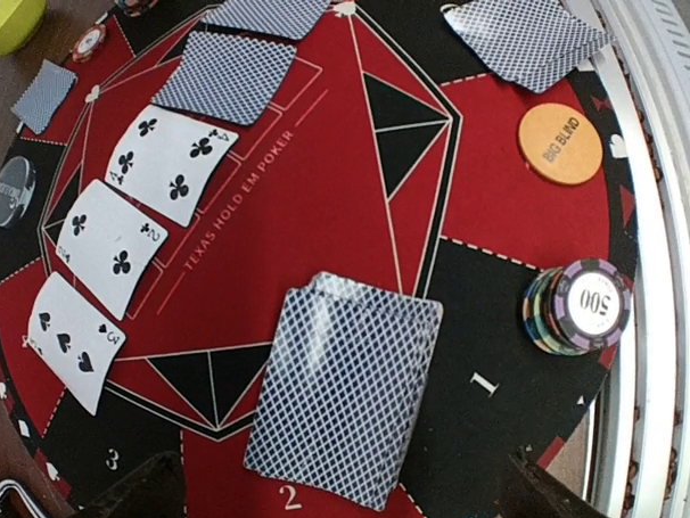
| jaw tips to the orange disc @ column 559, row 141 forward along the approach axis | 12.2 centimetres. |
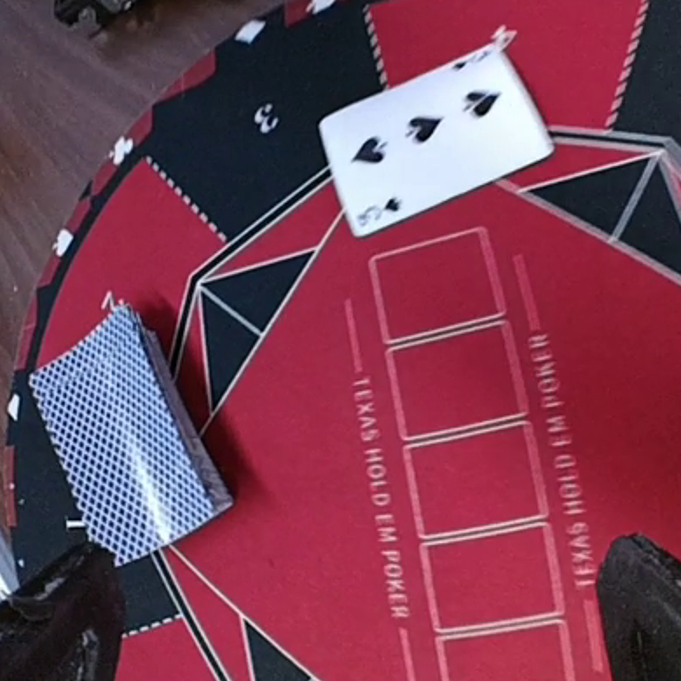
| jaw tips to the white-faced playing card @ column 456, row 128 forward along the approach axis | 16.9 centimetres. |
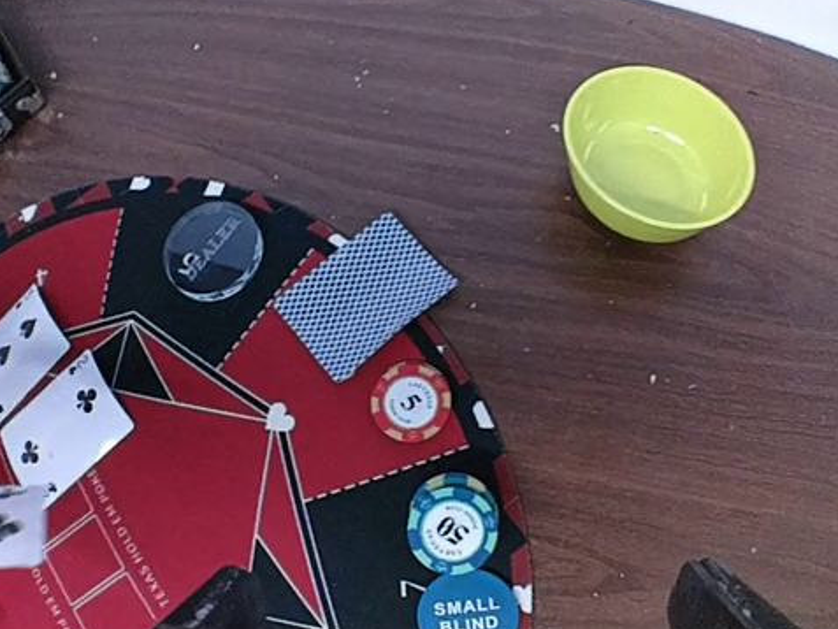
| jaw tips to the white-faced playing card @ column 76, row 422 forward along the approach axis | 16.7 centimetres. |
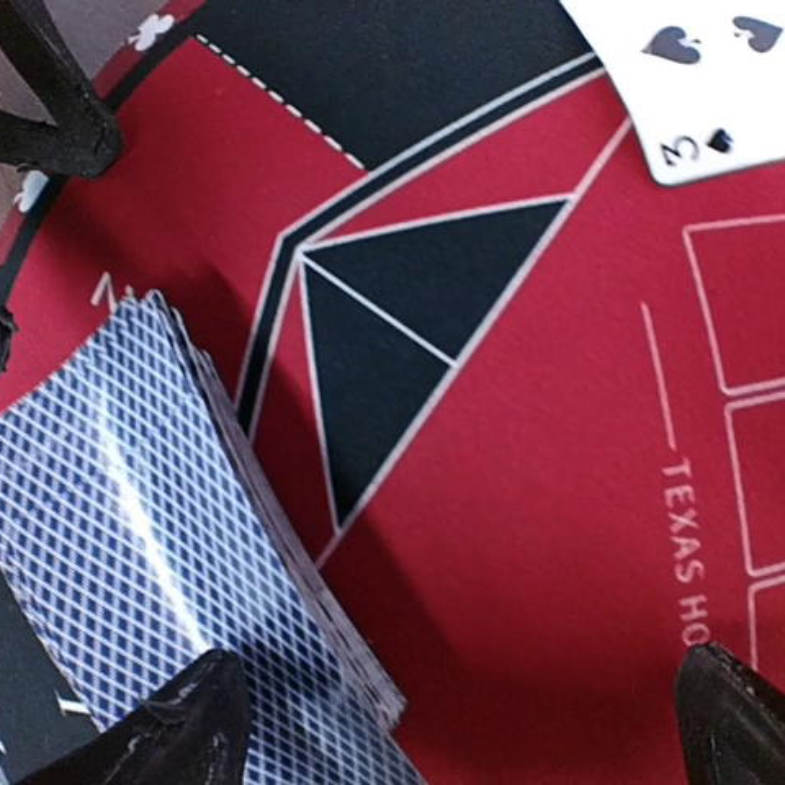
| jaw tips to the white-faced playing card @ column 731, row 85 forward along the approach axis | 5.6 centimetres. |
